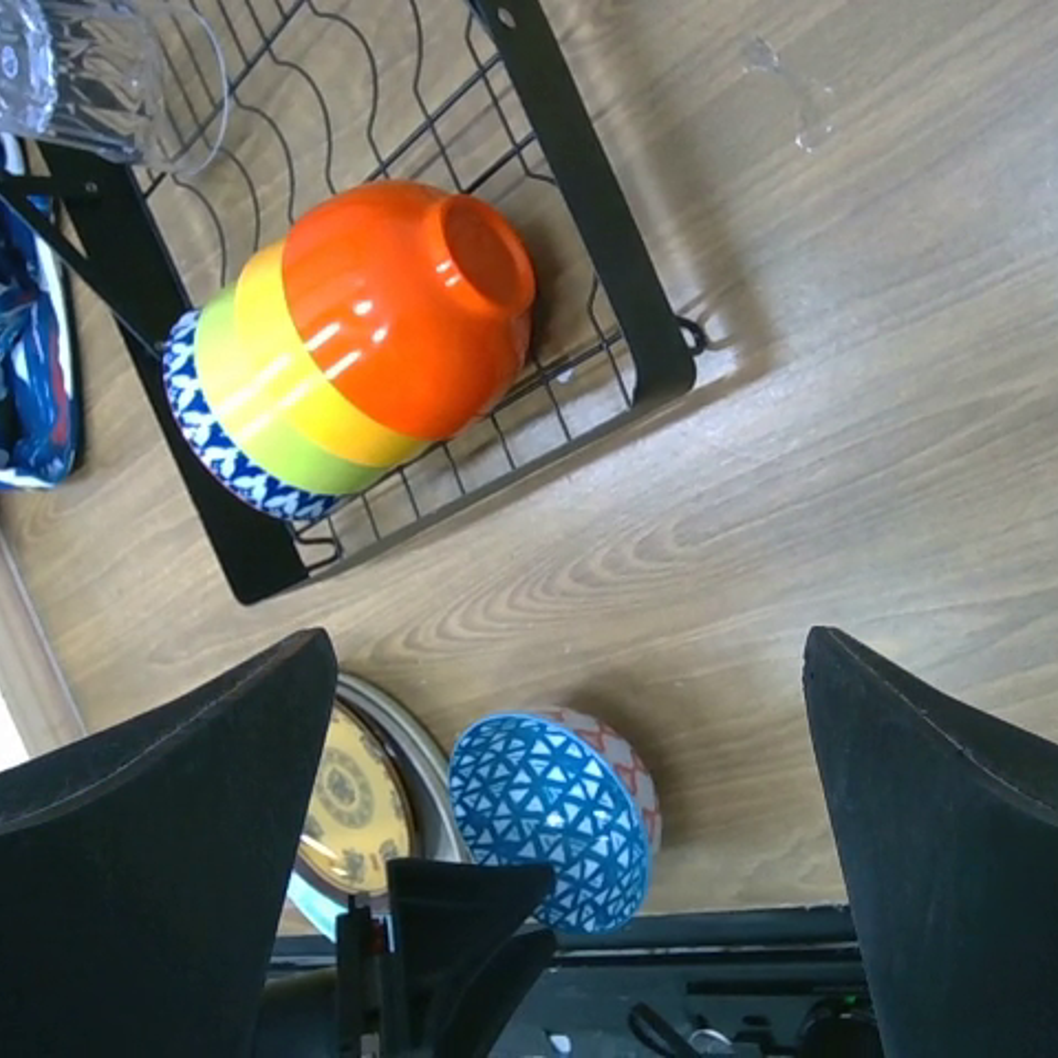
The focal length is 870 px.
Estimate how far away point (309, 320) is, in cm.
33.2
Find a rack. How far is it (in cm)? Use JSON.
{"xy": [446, 93], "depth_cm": 40.4}
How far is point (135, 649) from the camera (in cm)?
69.7
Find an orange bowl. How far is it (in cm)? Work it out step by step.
Location: (406, 276)
Endpoints: (337, 196), (495, 402)
Size in the image = sqrt((495 - 337)**2 + (402 - 196)**2) = 260 px
True size ~ 10.1 cm
Distance from the camera = focal length * true size / size in the image = 870 * 10.1 / 260 = 33.8 cm
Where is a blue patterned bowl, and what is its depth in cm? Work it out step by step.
Location: (538, 799)
Endpoints: (462, 736), (641, 903)
Size in the image = sqrt((641 - 462)**2 + (903 - 736)**2) = 245 px
True size ~ 11.7 cm
Distance from the camera = focal length * true size / size in the image = 870 * 11.7 / 245 = 41.5 cm
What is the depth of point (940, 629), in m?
0.35
